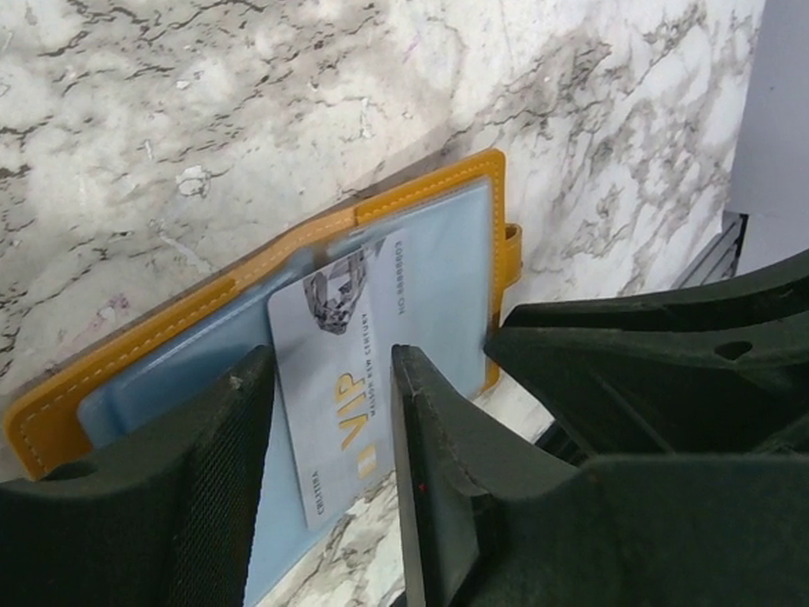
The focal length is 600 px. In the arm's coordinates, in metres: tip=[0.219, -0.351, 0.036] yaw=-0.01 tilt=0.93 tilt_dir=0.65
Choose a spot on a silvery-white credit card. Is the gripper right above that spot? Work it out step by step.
Silvery-white credit card: pixel (341, 320)
Going straight down, the gripper lands at: (291, 339)
Offset right in the image ~ 0.017 m
Offset up in the image ~ 0.000 m
Image right, in the arm's axes = (cos(yaw), sin(yaw)) = (cos(-0.01), sin(-0.01)) = (1.000, -0.010)
Image up, in the arm's axes = (-sin(yaw), cos(yaw)) = (0.010, 1.000)
Move = offset right * image right + offset up * image up = 0.017 * (1.000, -0.010) + 0.000 * (0.010, 1.000) = (0.017, 0.000) m
Target = tip + move = (0.219, -0.351) + (0.017, 0.000) = (0.236, -0.351) m
Length of the move = sqrt(0.017**2 + 0.000**2) = 0.017 m
Lined up (within 0.02 m)? 0.017 < 0.02, so yes
